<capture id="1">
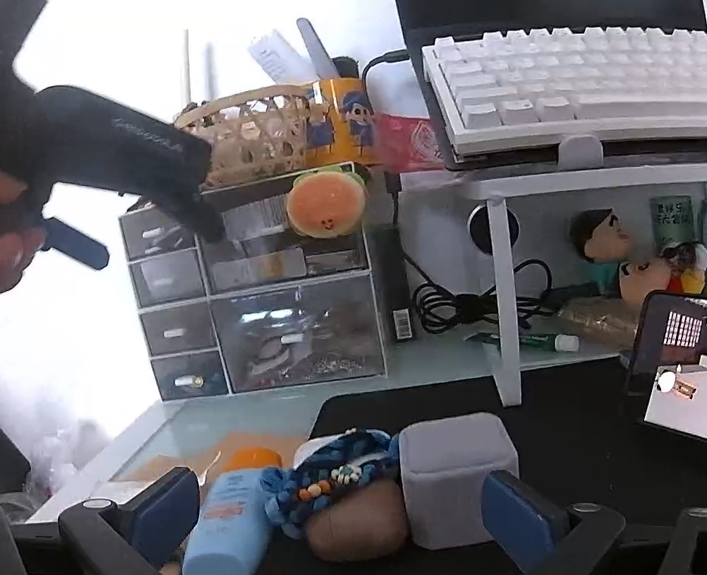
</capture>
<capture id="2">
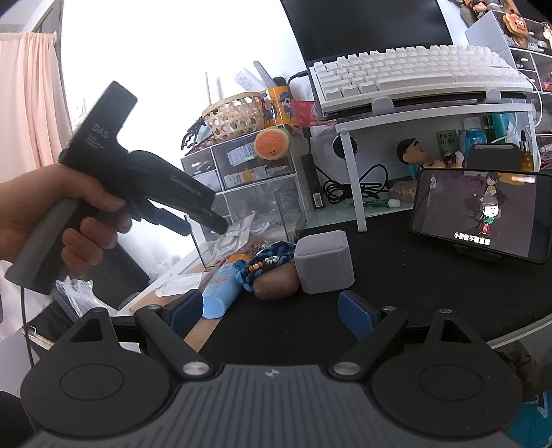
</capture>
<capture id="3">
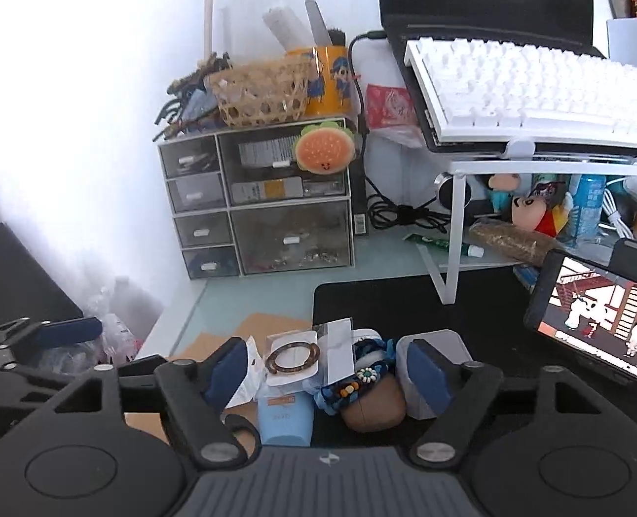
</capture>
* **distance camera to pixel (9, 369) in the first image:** 0.676 metres
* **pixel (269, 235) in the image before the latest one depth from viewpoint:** 0.334 metres
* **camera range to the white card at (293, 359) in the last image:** 0.269 metres
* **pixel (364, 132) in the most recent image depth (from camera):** 0.455 metres
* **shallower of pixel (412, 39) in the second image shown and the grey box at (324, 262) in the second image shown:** the grey box at (324, 262) in the second image shown
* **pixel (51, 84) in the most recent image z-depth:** 0.474 metres
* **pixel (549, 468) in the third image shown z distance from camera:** 0.045 metres
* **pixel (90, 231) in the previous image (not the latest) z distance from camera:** 0.167 metres
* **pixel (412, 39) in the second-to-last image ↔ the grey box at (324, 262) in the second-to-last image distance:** 0.510 metres
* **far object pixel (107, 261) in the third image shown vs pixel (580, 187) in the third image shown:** pixel (107, 261) in the third image shown
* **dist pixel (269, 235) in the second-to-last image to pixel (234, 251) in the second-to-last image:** 0.057 metres
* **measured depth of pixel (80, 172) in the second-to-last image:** 0.153 metres
